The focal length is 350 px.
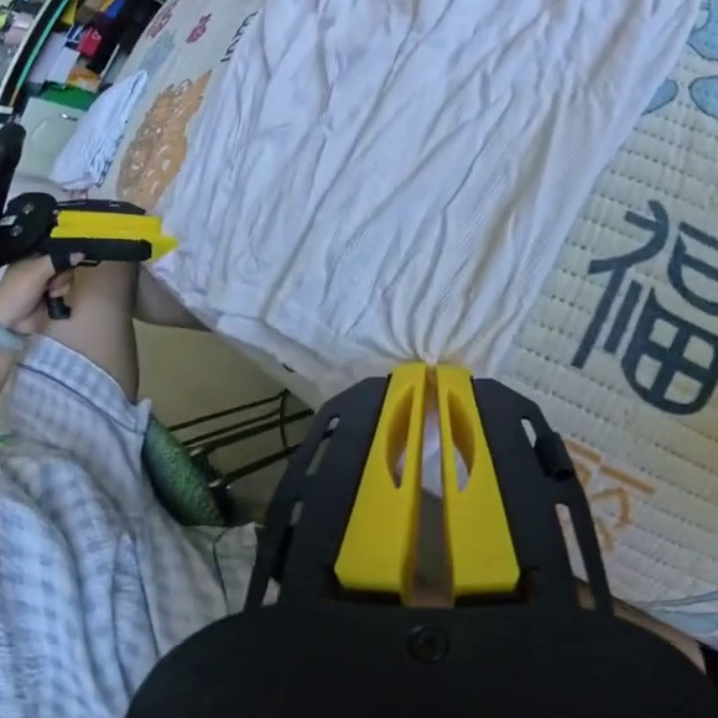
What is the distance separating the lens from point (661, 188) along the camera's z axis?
86mm

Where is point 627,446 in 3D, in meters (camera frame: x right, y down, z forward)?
(0.097, 0.032, 0.099)

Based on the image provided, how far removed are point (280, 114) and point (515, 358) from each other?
20.0 cm

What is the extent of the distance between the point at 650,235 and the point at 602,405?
66mm

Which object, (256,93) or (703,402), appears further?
(256,93)

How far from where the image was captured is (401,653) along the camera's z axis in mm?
41

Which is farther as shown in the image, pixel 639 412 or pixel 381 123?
pixel 381 123

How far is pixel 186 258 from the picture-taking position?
0.243 metres

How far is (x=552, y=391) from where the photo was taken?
0.378 feet

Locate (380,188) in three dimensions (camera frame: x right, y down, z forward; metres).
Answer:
(0.007, -0.079, 0.153)

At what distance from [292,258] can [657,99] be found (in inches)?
7.36

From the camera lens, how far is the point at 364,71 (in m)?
0.154

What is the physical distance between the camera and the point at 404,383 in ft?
0.348

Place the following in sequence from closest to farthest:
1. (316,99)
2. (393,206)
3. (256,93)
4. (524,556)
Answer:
(524,556) → (393,206) → (316,99) → (256,93)

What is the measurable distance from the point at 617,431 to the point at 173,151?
37.1 cm

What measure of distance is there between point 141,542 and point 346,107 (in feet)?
1.050

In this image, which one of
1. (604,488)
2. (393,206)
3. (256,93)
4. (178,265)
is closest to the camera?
(604,488)

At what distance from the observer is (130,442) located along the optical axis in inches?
11.00

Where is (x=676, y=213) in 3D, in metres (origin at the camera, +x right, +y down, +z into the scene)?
(0.111, -0.056, 0.084)

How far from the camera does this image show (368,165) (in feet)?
0.511

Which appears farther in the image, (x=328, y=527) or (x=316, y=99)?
(x=316, y=99)

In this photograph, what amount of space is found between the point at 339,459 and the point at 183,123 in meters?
0.330

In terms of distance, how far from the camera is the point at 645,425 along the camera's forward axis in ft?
0.311
